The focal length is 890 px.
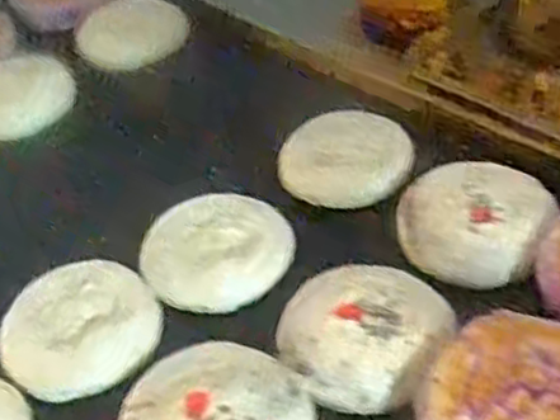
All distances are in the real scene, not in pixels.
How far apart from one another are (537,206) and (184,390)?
251 mm

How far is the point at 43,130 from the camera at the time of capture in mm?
806

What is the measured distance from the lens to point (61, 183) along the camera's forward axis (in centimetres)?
84.1

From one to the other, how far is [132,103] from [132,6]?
93 millimetres

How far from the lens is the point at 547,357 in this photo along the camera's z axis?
472mm

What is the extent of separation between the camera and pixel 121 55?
84.5 cm

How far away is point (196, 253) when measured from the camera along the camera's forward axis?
1.891 feet

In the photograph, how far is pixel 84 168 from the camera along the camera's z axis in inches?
33.70

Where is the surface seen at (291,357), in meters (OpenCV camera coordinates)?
(0.006, 0.083, 0.509)

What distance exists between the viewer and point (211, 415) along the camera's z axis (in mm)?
472

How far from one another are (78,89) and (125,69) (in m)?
0.053

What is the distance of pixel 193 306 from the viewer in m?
0.565

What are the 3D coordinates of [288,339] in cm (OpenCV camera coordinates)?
(0.5, 7.5, 51.8)

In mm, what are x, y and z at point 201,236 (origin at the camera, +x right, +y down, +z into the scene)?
(-52, 17, 588)

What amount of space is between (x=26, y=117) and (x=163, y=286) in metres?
0.305

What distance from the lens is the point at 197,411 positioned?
47.4 cm

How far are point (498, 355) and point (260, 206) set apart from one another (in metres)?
0.219

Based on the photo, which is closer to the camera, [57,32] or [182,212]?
[182,212]

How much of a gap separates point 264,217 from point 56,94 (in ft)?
0.961
